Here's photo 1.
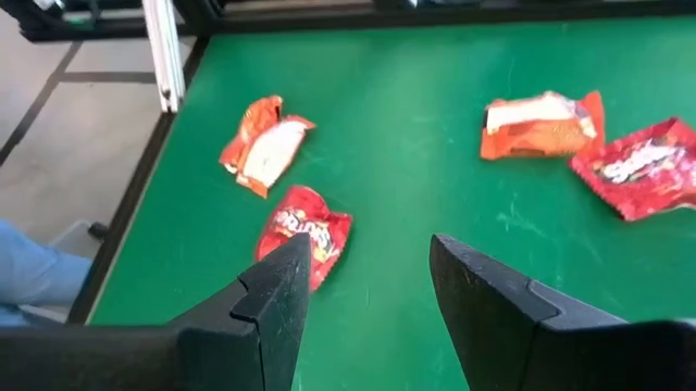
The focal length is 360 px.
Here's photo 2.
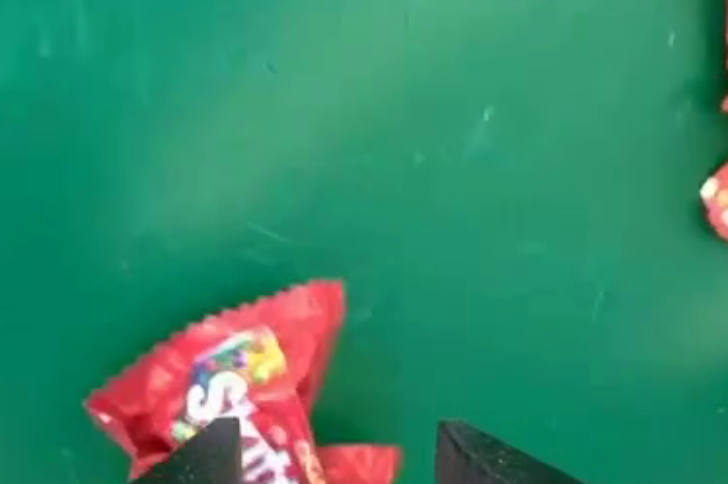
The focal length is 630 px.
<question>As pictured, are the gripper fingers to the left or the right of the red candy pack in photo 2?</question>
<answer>Right.</answer>
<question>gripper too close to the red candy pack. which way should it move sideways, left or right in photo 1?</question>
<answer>Left.</answer>
